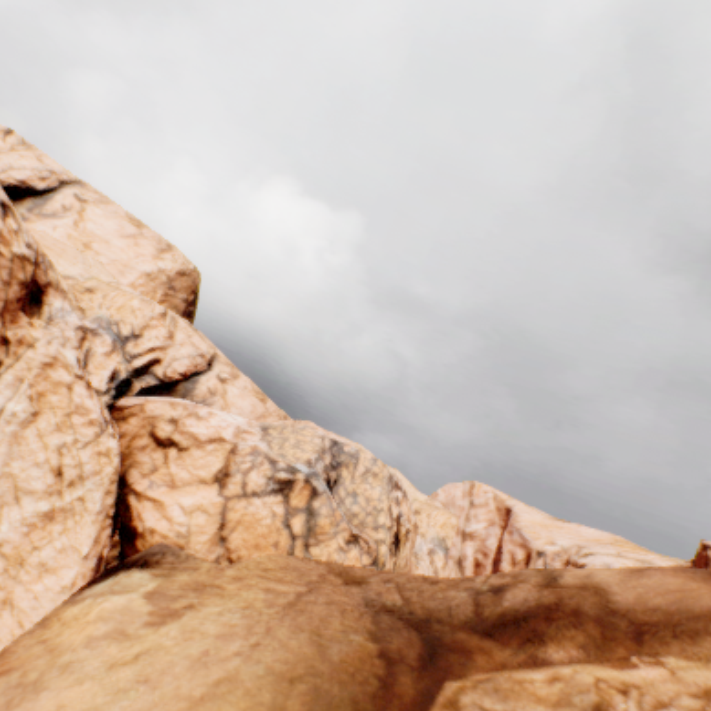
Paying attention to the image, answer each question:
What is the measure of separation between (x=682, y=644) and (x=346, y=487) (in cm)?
3273

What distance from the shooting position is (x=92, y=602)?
13.5ft

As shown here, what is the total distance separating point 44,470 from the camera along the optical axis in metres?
26.0

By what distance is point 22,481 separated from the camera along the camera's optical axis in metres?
25.1

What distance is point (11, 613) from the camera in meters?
22.6

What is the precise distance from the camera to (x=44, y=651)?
361 centimetres

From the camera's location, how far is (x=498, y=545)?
46379 mm

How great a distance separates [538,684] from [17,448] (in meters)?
26.2

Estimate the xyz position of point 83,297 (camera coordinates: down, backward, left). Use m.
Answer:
(-3.15, -33.96, 15.67)

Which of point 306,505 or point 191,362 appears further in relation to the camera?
point 191,362

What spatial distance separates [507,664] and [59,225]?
6811 centimetres

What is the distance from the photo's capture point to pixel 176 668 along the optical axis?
3441 mm

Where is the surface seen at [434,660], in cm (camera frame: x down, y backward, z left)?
(252, -456, -64)

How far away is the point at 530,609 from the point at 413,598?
133 centimetres

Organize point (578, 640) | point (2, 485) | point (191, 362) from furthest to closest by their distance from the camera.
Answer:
point (191, 362), point (2, 485), point (578, 640)

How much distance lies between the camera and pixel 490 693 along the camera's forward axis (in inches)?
173

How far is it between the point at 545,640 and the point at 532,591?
67 cm

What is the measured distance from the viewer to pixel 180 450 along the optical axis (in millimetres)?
32275

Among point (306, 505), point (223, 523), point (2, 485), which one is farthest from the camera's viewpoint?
point (306, 505)

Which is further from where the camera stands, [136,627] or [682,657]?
[682,657]

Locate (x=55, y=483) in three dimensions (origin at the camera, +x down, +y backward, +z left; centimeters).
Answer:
(601, -2627, 1380)

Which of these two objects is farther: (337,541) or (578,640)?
(337,541)

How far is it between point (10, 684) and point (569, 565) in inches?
1652
